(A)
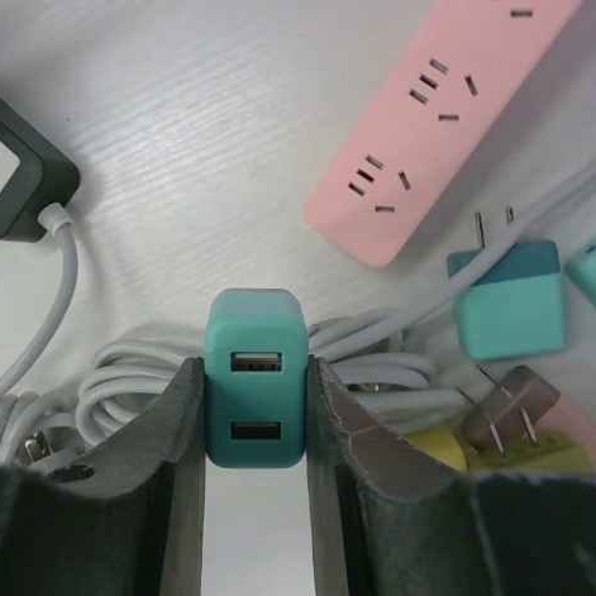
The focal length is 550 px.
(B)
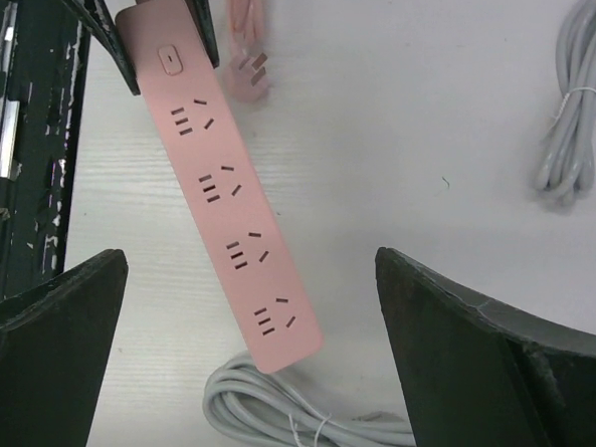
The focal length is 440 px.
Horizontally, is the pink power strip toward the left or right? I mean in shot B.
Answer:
left
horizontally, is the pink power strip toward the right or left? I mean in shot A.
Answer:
right
